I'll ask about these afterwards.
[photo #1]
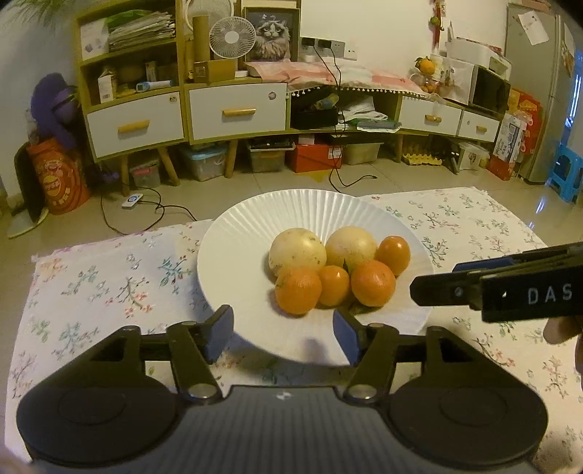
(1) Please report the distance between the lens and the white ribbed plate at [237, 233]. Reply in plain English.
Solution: Looking through the camera, the white ribbed plate at [237, 233] is about 26.5 centimeters away.
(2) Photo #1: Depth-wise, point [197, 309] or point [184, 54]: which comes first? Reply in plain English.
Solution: Of point [197, 309] and point [184, 54], the lower depth value goes to point [197, 309].
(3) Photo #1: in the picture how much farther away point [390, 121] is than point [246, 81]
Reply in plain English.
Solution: The difference in camera distance, point [390, 121] minus point [246, 81], is 21.9 centimeters.
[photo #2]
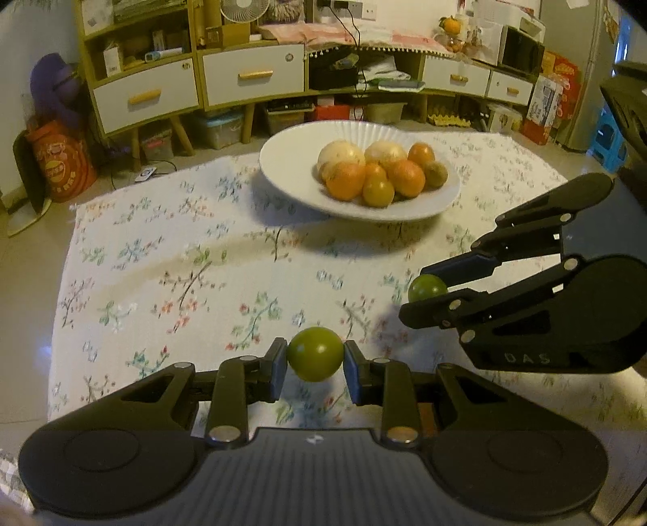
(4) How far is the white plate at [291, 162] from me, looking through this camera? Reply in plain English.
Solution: Along the camera's viewing axis, the white plate at [291, 162] is 31.1 centimeters out.
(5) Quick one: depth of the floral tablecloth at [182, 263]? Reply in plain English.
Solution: The photo places the floral tablecloth at [182, 263] at a depth of 23.5 centimeters.
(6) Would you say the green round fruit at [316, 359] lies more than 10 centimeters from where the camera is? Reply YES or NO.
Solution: YES
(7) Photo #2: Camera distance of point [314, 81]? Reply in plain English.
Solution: Point [314, 81] sits 96.9 centimeters from the camera.
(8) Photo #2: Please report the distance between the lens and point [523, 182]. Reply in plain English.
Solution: The distance from the camera to point [523, 182] is 36.8 centimeters.
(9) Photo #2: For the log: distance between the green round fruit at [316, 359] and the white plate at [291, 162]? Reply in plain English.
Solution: The white plate at [291, 162] lies at a distance from the green round fruit at [316, 359] of about 23.7 centimeters.
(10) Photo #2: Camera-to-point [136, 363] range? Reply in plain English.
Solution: The distance between the lens and point [136, 363] is 18.1 centimeters.
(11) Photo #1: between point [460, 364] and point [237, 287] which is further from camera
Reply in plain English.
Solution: Checking point [460, 364] against point [237, 287], the farther from the camera turns out to be point [237, 287].
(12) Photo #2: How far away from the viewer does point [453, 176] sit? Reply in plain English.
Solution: The depth at point [453, 176] is 28.4 centimeters.
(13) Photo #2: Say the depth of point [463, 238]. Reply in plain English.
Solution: Relative to the camera, point [463, 238] sits at a depth of 27.1 centimeters.
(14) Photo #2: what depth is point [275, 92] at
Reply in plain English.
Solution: Point [275, 92] sits 95.4 centimeters from the camera.
